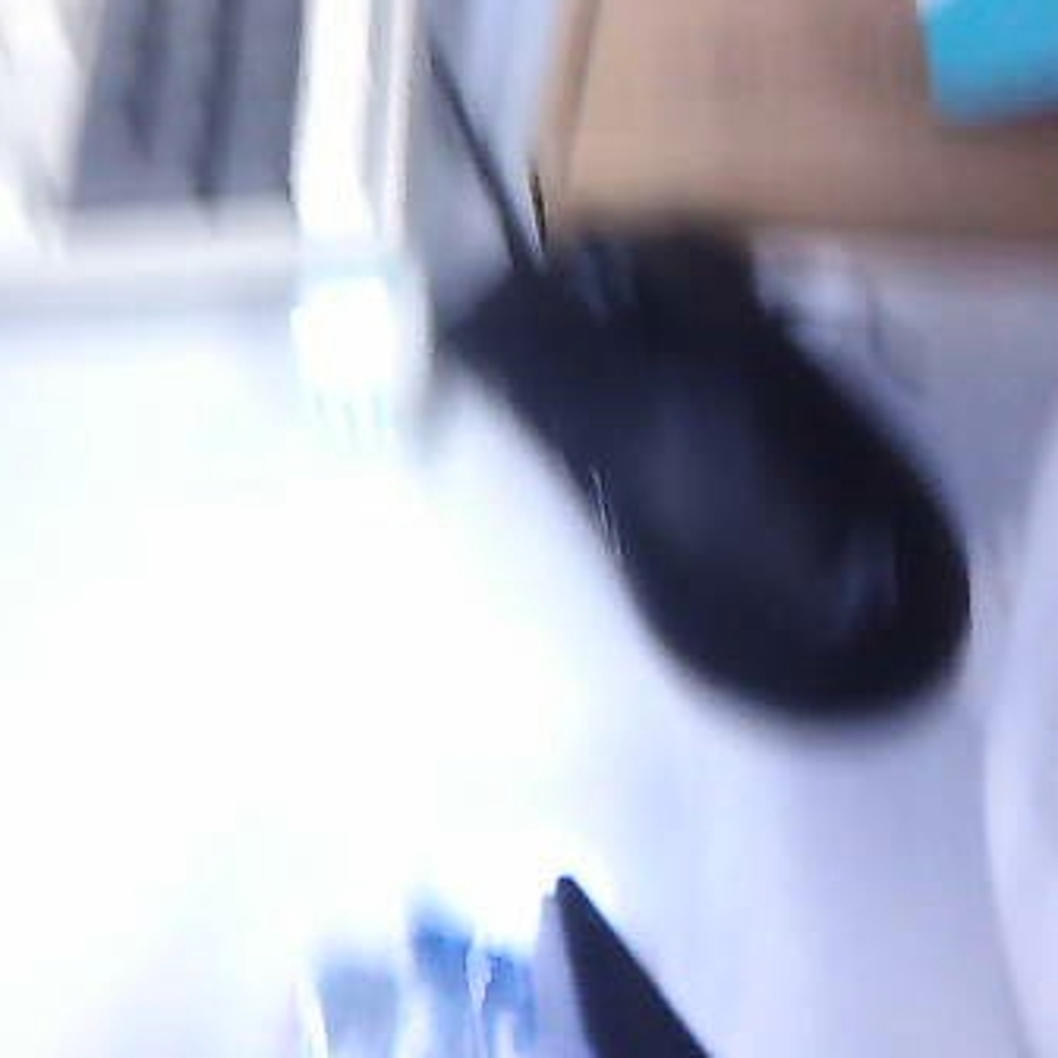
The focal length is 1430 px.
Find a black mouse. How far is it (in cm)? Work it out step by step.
Position in the image: (732, 483)
Endpoints: (566, 243), (901, 708)
Span in pixels = √((901 − 566)² + (708 − 243)²) = 573 px
Real span ≈ 11.3 cm
Distance from the camera = focal length × real span / span in pixels = 1430 × 11.3 / 573 = 28.2 cm
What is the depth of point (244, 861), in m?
0.276
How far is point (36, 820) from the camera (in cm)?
28.8
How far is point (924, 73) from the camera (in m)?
0.327
